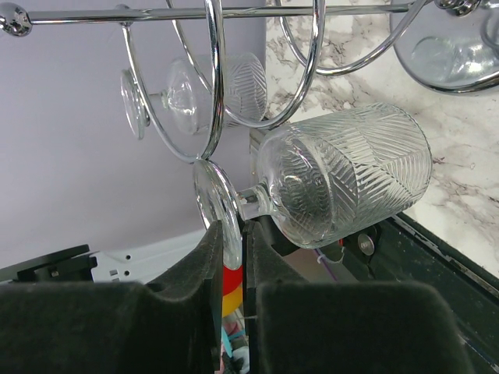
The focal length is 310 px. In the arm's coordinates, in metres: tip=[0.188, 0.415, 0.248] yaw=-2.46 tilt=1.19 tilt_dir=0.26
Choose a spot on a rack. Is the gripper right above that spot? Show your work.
Rack: at (18, 22)
Where the gripper would land: (286, 217)
Error right in the picture: about -0.067 m
Error up in the picture: about 0.092 m
Picture right, in the arm's axes = (cos(yaw), sin(yaw)) = (cos(-2.46), sin(-2.46)) = (-0.777, -0.630)
Picture up, in the arm's axes = (-sin(yaw), cos(yaw)) = (0.630, -0.777)
Move = error right * picture right + error up * picture up = -0.067 * (-0.777, -0.630) + 0.092 * (0.630, -0.777) = (0.110, -0.029) m
New position = tip + move = (0.188, 0.415) + (0.110, -0.029) = (0.298, 0.386) m
Length of the move = sqrt(0.110^2 + (-0.029)^2) = 0.114 m
Lined up (within 0.02 m)? 0.114 >= 0.02, so no
